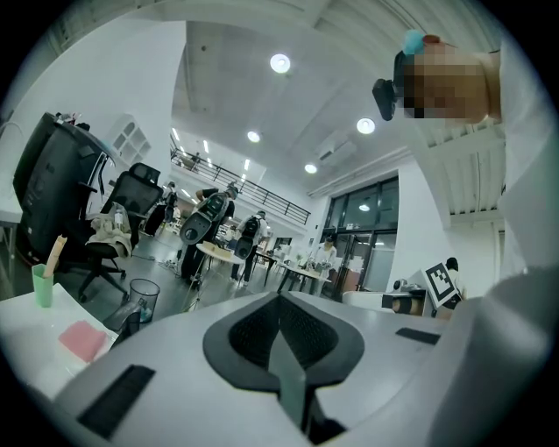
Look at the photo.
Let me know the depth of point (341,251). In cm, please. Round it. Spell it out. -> four hundred sixty-four centimetres
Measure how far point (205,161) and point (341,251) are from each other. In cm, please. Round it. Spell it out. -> seven hundred forty-three centimetres
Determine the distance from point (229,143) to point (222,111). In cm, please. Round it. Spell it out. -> one hundred fifty-seven centimetres
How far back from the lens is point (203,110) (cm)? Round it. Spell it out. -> four hundred thirty centimetres
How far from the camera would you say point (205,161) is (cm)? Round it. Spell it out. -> five hundred seventy-eight centimetres
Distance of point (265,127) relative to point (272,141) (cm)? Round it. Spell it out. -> sixty-seven centimetres
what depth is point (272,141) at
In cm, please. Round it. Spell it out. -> five hundred nineteen centimetres
